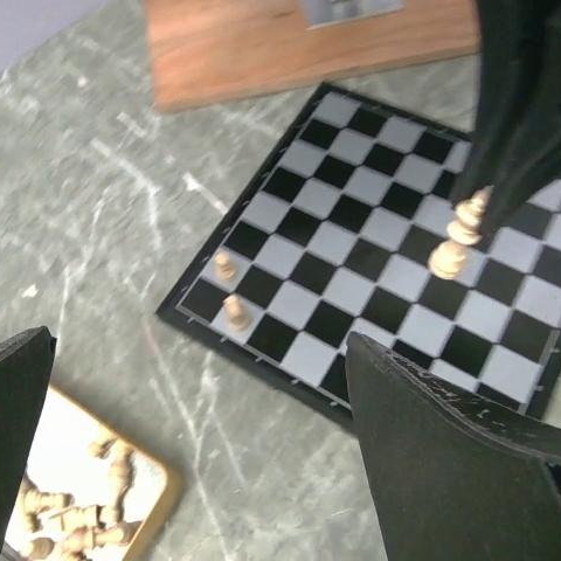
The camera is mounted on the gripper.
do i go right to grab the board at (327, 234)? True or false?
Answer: true
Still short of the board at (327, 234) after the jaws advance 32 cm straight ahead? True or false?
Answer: false
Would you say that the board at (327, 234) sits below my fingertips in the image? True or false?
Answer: false
